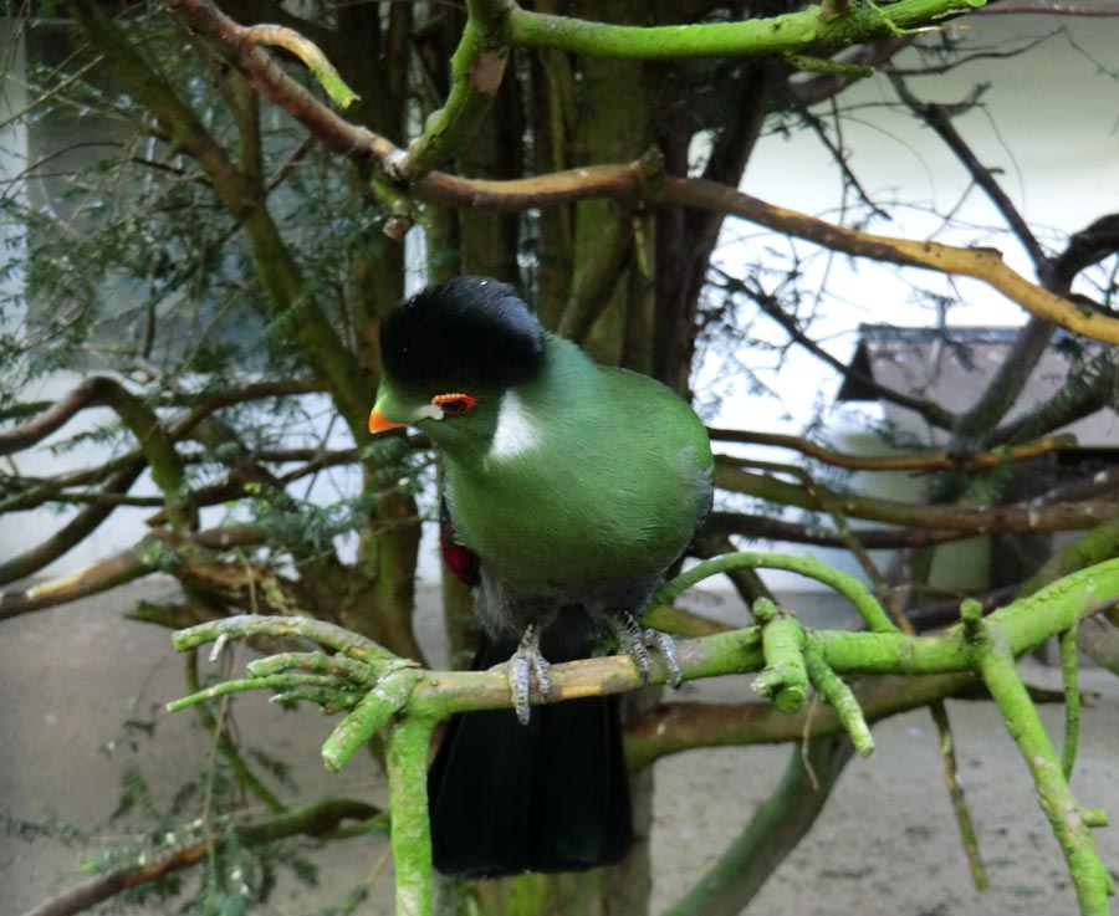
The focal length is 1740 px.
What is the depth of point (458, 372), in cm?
76.8
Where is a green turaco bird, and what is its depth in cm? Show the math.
Pixel: (538, 556)
Edges: (509, 287), (553, 869)
Size in pixels = √((553 − 509)² + (869 − 287)²) = 584 px
True size ≈ 28.0 cm
Distance from the camera = focal length × true size ÷ size in pixels = 1740 × 28.0 ÷ 584 = 83.4 cm
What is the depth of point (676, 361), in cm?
117.3
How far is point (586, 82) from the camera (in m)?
1.076
